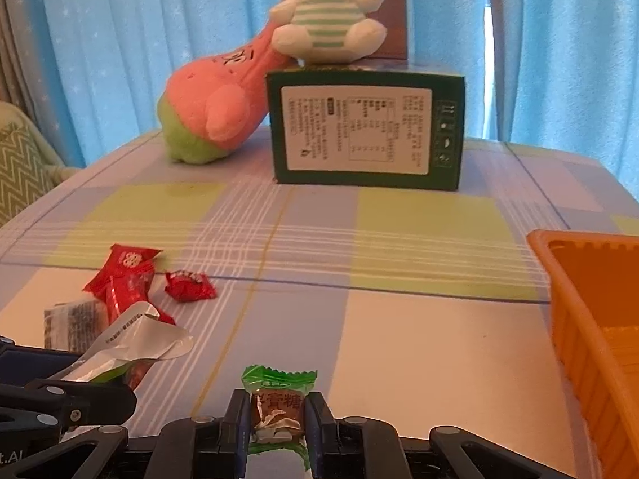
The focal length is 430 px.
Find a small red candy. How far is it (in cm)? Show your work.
Pixel: (189, 285)
Opposite edges: (164, 287), (214, 287)
Span in the image = 214 - 164 = 50 px
True span ≈ 3.7 cm
Distance from the camera = focal length * true span / span in the image = 430 * 3.7 / 50 = 31.8 cm
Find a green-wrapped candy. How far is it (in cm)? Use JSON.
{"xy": [278, 407], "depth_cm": 13.5}
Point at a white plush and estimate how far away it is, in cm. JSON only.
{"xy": [322, 7], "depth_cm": 35.1}
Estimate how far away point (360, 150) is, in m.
0.41
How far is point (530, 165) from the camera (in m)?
0.47
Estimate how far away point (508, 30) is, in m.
0.47
